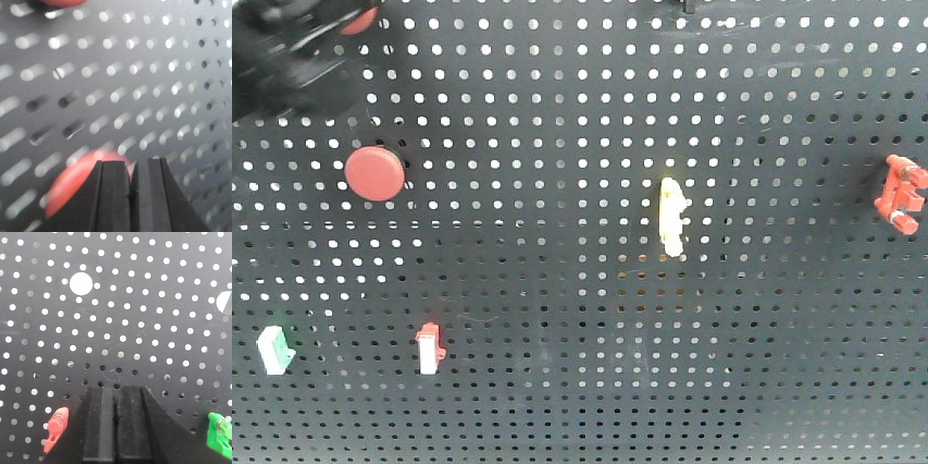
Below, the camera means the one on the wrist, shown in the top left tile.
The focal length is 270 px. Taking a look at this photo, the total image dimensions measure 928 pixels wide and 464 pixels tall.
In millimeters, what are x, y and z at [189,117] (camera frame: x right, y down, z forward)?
(53, 1, 195)

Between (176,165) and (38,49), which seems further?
(176,165)

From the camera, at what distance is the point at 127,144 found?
173mm

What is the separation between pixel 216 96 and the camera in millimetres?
207

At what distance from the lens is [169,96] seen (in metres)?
0.189

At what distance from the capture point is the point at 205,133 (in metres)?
0.203

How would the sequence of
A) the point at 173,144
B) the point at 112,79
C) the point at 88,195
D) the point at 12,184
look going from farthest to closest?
the point at 173,144
the point at 112,79
the point at 12,184
the point at 88,195

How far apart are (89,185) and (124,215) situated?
0.054ft

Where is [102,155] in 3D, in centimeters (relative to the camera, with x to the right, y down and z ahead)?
(-0.8, 2.3, 16.1)

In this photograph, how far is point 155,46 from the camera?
0.178 m

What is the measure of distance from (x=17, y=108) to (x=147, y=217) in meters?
0.094

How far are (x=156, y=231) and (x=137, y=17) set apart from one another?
0.449 ft

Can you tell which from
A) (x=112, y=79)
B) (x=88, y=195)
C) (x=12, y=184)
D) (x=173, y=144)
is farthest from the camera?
(x=173, y=144)

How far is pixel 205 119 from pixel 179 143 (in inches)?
1.18

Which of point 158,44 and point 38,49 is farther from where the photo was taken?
point 158,44

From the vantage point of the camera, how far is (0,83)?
0.452 ft

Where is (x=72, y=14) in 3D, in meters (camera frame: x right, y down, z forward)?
(-0.024, -0.057, 0.154)

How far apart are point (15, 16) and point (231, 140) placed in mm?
179

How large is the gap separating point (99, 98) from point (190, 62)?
0.076m

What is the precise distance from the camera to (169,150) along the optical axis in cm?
18.9

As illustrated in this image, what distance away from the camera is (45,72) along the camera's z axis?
147 millimetres

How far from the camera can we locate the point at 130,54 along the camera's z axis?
17.1cm

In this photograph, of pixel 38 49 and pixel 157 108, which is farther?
pixel 157 108
